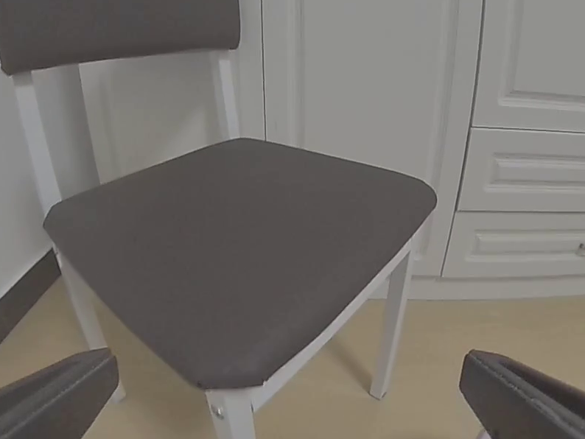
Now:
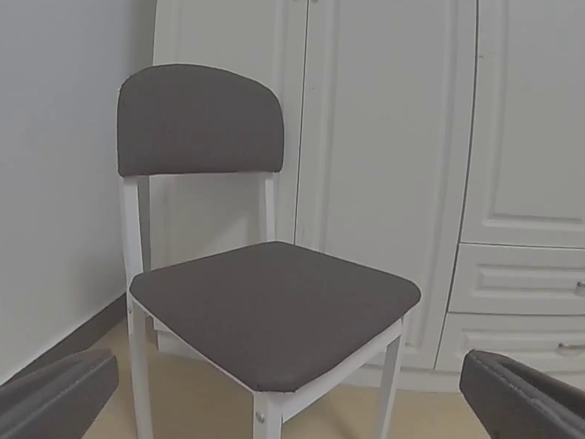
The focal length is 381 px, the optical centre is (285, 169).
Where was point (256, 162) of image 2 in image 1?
[201, 37]
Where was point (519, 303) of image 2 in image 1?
[538, 199]
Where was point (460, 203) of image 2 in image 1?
[471, 78]
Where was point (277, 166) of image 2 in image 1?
[233, 41]
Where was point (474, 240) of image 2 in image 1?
[489, 124]
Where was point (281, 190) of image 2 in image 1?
[241, 71]
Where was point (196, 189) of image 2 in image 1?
[137, 84]
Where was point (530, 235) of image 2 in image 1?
[555, 117]
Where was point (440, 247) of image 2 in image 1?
[447, 134]
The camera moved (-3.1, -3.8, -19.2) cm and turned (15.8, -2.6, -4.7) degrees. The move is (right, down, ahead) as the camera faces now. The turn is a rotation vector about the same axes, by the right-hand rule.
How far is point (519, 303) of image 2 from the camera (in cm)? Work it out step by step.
Match in image 1: (538, 199)
Lens distortion: too large to triangulate
Depth ~ 85.1 cm
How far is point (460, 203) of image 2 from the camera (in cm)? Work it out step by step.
Match in image 1: (471, 78)
Lens distortion: too large to triangulate
Depth ~ 85.6 cm
